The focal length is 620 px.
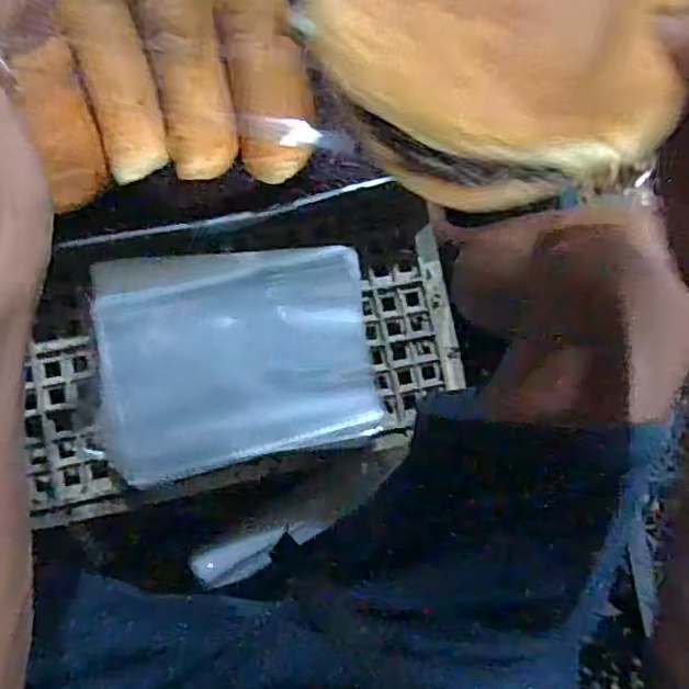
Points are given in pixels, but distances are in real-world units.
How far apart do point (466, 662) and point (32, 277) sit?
33.0cm

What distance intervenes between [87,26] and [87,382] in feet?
0.866

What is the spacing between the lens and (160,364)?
485mm

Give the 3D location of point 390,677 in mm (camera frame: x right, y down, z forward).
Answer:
(29, 211, 392)

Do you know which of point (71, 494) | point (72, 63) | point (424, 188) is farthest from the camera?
point (71, 494)

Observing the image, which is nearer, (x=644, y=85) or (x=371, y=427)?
(x=644, y=85)

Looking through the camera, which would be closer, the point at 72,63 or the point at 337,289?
the point at 72,63

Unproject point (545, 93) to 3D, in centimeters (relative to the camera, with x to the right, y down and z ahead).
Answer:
(6.9, -8.6, 21.1)

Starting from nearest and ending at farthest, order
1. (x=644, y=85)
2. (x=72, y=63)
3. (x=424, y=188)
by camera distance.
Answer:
(x=644, y=85)
(x=424, y=188)
(x=72, y=63)

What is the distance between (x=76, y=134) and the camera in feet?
1.393

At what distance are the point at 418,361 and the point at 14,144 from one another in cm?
36.5

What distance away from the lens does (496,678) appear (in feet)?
1.208

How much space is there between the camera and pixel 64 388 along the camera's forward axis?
19.73 inches

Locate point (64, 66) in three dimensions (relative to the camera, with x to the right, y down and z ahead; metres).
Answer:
(-0.186, -0.184, 0.409)

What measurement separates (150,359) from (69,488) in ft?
0.405

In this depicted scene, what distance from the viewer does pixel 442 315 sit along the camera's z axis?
0.548m

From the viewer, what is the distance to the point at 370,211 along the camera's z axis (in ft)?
1.758

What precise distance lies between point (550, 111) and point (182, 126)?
28.4cm

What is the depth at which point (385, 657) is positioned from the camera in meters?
0.400

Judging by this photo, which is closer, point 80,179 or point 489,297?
point 80,179

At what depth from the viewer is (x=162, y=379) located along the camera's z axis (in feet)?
1.591

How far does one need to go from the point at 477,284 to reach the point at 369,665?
12.21 inches

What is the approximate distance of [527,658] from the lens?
1.203 ft
